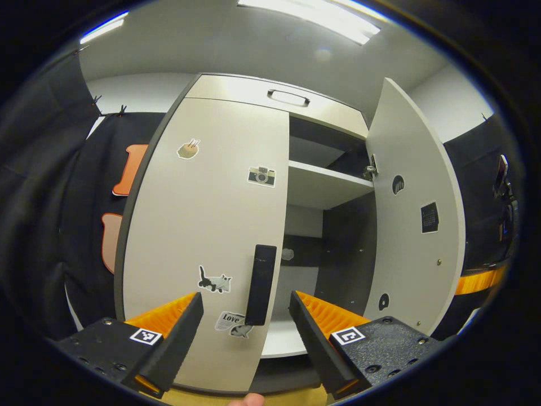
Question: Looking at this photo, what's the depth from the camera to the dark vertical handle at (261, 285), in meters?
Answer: 0.224

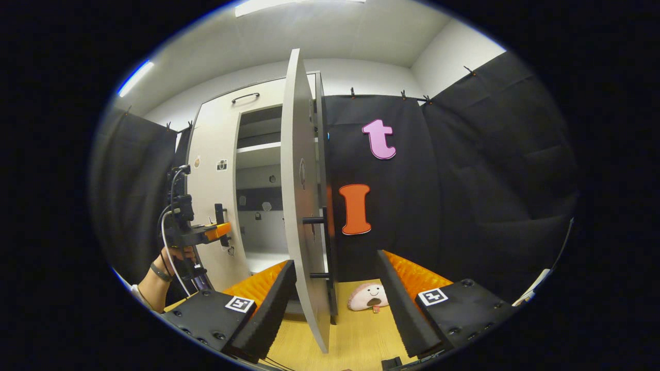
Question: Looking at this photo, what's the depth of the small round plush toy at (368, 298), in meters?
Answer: 0.533

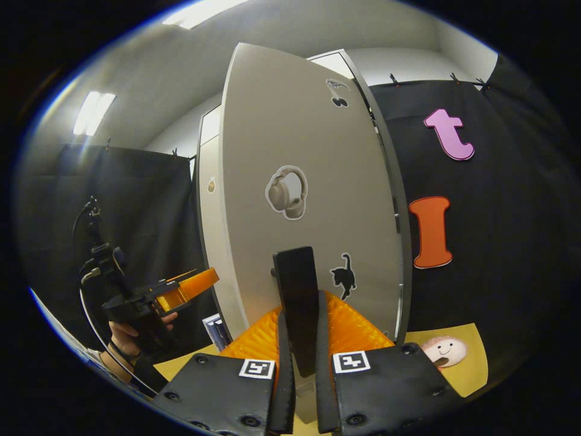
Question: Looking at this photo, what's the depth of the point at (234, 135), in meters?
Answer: 0.155

